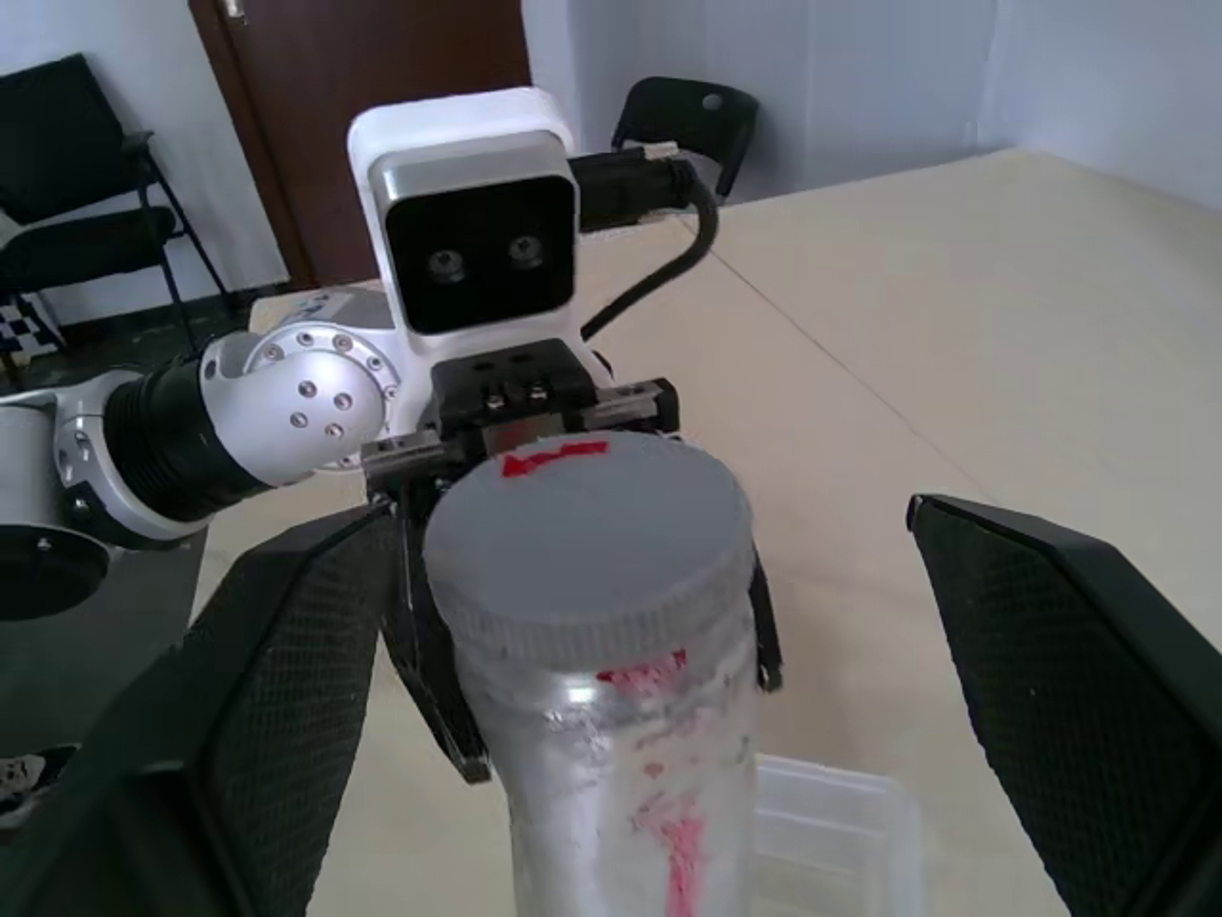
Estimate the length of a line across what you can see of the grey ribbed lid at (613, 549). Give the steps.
Real size ≈ 4.0 cm
Endpoints: (428, 570), (750, 534)
Size in pixels = √((750 − 428)² + (570 − 534)²) = 324 px
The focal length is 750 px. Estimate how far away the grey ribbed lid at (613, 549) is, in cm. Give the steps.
Distance = focal length × real size ÷ size in pixels = 750 × 4.0 ÷ 324 = 9.3 cm
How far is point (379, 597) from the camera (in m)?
0.087
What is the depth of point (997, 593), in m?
0.082
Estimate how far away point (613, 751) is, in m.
0.090
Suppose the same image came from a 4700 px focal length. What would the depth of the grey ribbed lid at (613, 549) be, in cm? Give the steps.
Distance = focal length × real size ÷ size in pixels = 4700 × 4.0 ÷ 324 = 58.0 cm
